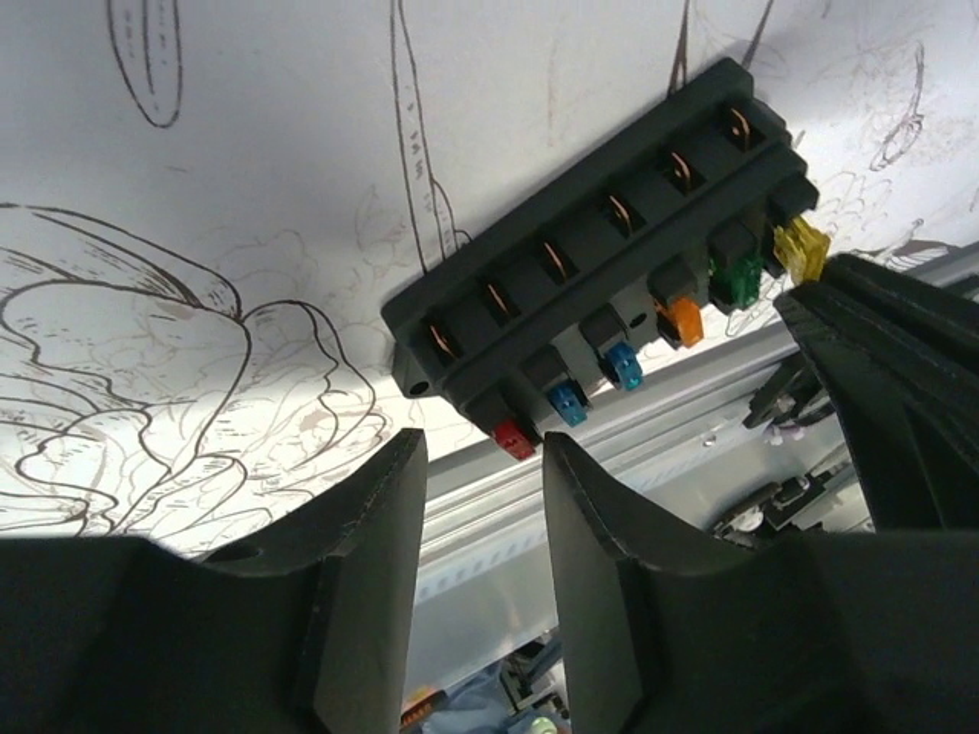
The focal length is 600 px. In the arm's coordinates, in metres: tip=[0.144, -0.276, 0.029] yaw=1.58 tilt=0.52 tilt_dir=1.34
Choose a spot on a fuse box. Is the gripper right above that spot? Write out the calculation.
Fuse box: pixel (612, 245)
Where the gripper would land: (433, 387)
Gap right in the image ≈ 0.039 m
Gap up in the image ≈ 0.044 m
Image right, in the arm's axes = (cos(yaw), sin(yaw)) = (cos(1.58), sin(1.58)) = (-0.009, 1.000)
Image up, in the arm's axes = (-sin(yaw), cos(yaw)) = (-1.000, -0.009)
Move = gap right · image right + gap up · image up = 0.039 · (-0.009, 1.000) + 0.044 · (-1.000, -0.009) = (-0.044, 0.039) m
Goal = tip + move = (0.144, -0.276) + (-0.044, 0.039) = (0.100, -0.237) m
Distance to move = √((-0.044)² + 0.039²) = 0.059 m
Lined up (within 0.02 m)? 0.059 ≥ 0.02, so no
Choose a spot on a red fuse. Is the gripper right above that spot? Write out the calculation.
Red fuse: pixel (514, 439)
Where the gripper would land: (433, 387)
Gap right in the image ≈ 0.006 m
Gap up in the image ≈ 0.014 m (as if seen from straight overhead; perspective puts the point's pixel below the landing spot)
Image right, in the arm's axes = (cos(yaw), sin(yaw)) = (cos(1.58), sin(1.58)) = (-0.009, 1.000)
Image up, in the arm's axes = (-sin(yaw), cos(yaw)) = (-1.000, -0.009)
Move = gap right · image right + gap up · image up = 0.006 · (-0.009, 1.000) + 0.014 · (-1.000, -0.009) = (-0.014, 0.006) m
Goal = tip + move = (0.144, -0.276) + (-0.014, 0.006) = (0.130, -0.270) m
Distance to move = √((-0.014)² + 0.006²) = 0.015 m
Lined up (within 0.02 m)? 0.015 < 0.02, so yes
